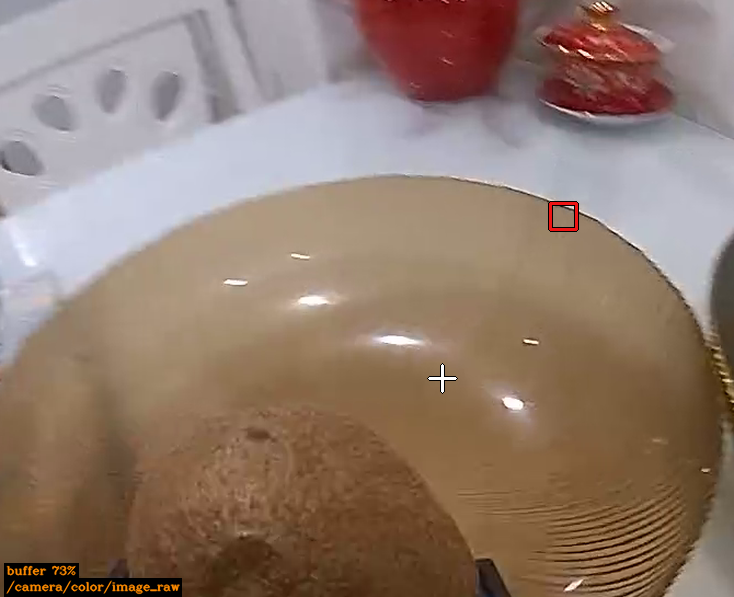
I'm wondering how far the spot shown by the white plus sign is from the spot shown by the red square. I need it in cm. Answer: 8.9
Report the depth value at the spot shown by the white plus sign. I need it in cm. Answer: 29.8
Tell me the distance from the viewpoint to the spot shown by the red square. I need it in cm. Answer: 28.2
